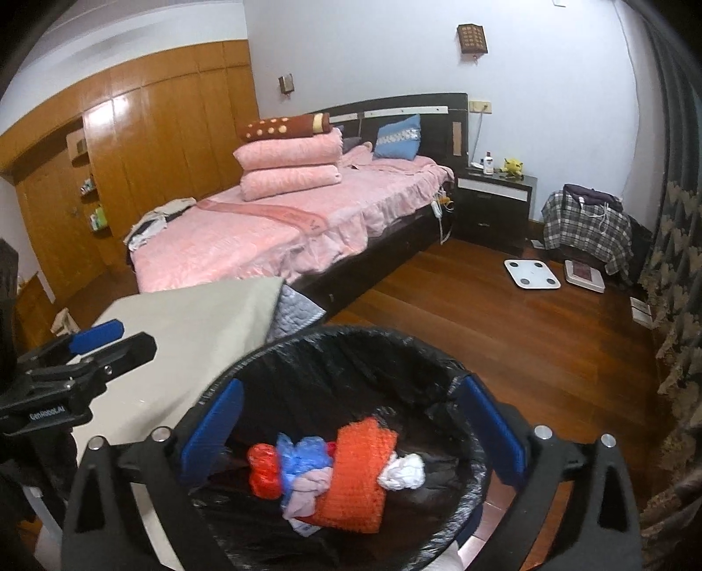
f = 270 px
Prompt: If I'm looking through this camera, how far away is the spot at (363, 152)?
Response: 2011 mm

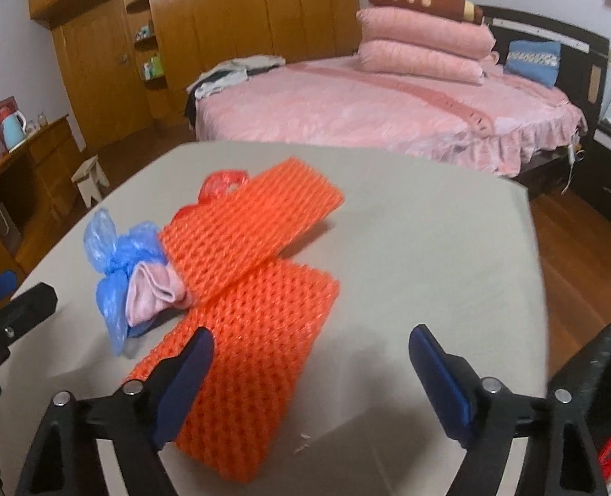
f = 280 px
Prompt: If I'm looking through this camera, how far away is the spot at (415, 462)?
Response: 106 mm

